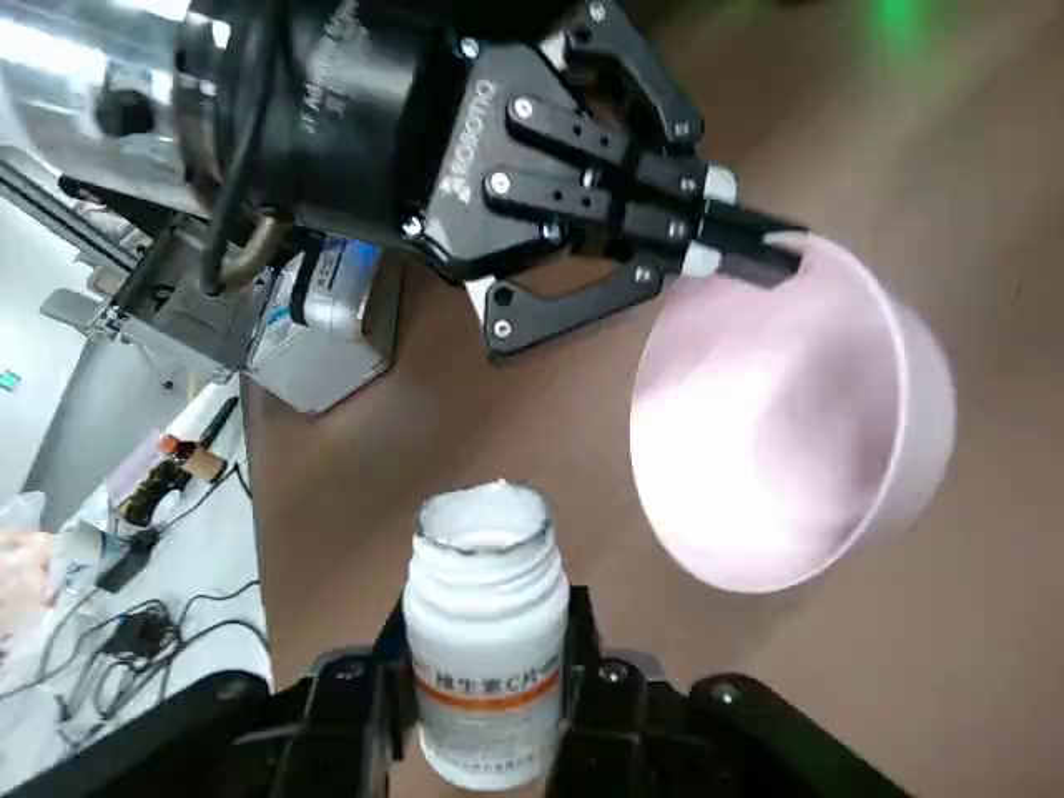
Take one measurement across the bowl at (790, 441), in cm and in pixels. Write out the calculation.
Physical size ≈ 10.8 cm
Edge pixels: (635, 484), (931, 336)
Apparent size = √((931 - 635)² + (484 - 336)²) = 331 px
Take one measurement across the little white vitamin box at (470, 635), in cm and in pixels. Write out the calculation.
Physical size ≈ 3.1 cm
Edge pixels: (406, 635), (566, 635)
Apparent size = 566 - 406 = 160 px
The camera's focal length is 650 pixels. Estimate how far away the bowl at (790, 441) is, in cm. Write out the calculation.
Depth = focal length × physical size / apparent size = 650 × 10.8 / 331 = 21.2 cm
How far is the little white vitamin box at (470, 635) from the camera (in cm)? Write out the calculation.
Depth = focal length × physical size / apparent size = 650 × 3.1 / 160 = 12.6 cm
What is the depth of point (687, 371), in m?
0.250
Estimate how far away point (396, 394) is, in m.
0.804
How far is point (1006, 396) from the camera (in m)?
0.367
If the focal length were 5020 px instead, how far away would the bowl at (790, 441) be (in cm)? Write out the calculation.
Depth = focal length × physical size / apparent size = 5020 × 10.8 / 331 = 163.8 cm
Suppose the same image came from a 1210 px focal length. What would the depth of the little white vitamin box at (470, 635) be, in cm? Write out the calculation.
Depth = focal length × physical size / apparent size = 1210 × 3.1 / 160 = 23.4 cm
